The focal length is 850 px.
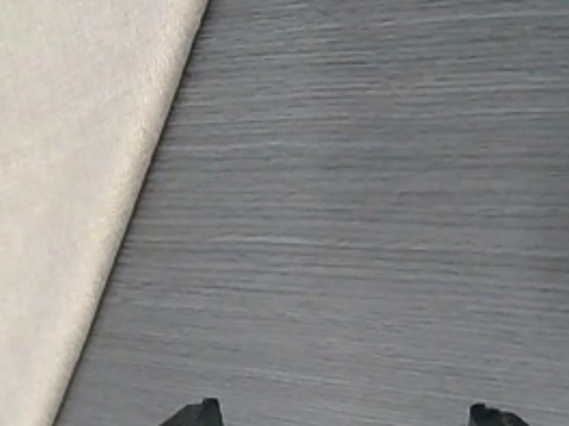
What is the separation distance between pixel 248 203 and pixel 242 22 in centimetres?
6.6

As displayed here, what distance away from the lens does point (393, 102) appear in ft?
0.965

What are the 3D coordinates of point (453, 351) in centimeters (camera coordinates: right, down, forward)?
(6.0, 4.9, 29.0)

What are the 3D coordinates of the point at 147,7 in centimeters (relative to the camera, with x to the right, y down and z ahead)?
(-5.2, -7.8, 34.5)

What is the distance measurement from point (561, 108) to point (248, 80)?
0.117m

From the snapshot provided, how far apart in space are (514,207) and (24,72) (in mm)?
224

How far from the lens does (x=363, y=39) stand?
0.978 feet

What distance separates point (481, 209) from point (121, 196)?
15.7cm

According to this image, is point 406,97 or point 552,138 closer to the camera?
point 552,138

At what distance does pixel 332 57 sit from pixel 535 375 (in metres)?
0.131

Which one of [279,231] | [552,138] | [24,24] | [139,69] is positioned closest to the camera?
[552,138]

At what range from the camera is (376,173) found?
0.300 metres

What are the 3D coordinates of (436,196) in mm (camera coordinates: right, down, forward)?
(52, -5, 288)

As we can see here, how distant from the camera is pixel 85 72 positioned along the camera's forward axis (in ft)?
1.201

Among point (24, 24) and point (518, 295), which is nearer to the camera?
point (518, 295)

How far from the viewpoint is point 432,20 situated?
284 millimetres

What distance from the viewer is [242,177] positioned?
13.01 inches

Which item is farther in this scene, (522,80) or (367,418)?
(367,418)

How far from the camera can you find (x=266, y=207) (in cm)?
32.6

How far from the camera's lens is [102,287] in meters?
0.375

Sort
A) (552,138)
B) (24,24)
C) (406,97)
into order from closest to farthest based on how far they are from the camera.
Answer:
1. (552,138)
2. (406,97)
3. (24,24)

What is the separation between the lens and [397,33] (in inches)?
11.46

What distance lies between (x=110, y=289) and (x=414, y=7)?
17.8cm
